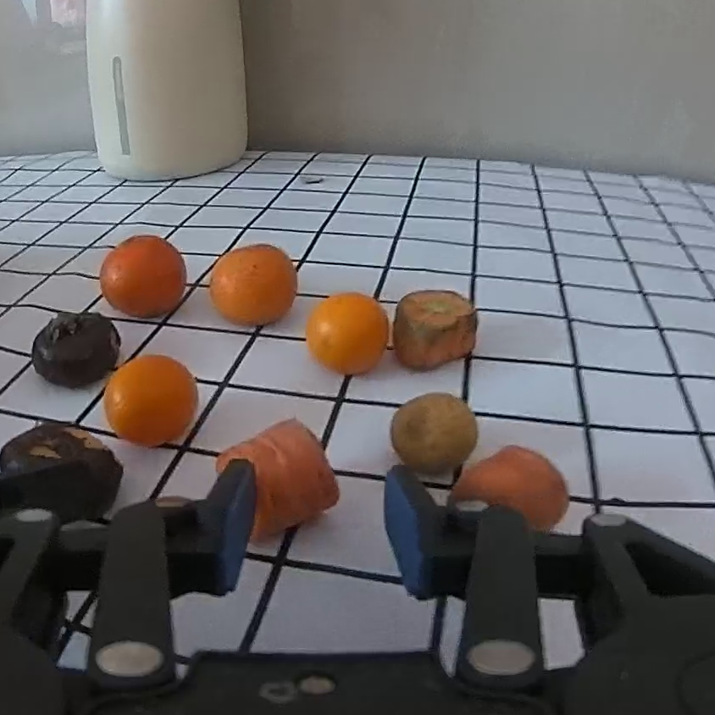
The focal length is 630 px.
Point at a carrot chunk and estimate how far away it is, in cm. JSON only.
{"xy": [287, 483], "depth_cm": 17.6}
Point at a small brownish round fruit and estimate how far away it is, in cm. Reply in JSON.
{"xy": [433, 432], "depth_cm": 19.6}
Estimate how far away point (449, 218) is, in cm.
41.2
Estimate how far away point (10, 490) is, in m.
0.15
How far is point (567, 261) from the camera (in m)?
0.35
